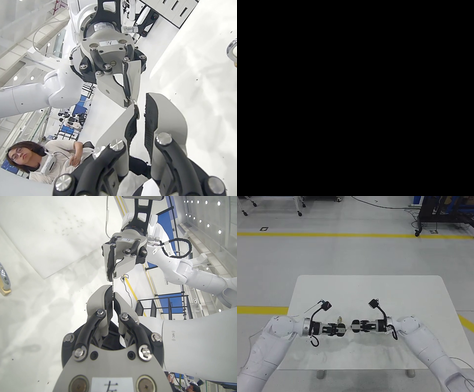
Question: How far does point (197, 25) lie from the point of view of this shot? Roughly is fine.
Answer: 0.4 metres.

Question: Is point (44, 175) further away from the camera than point (65, 117)? Yes or no?
Answer: No.

Question: Is it point (49, 26) or point (93, 48) that's farther from the camera?
Answer: Point (49, 26).

Question: Let me know the depth of point (35, 62). Roughly is fine.
Answer: 5.2 metres.

Question: How far away from the viewer does point (97, 33) sit? Roughly is fine.
Answer: 0.2 metres.

Question: Measure point (93, 48) to point (197, 25), straight line. Roughly is fine.
Answer: 0.3 metres.

Question: Tell me how far it is between point (49, 26) and point (97, 33). Roughly is fine.
Answer: 6.3 metres.

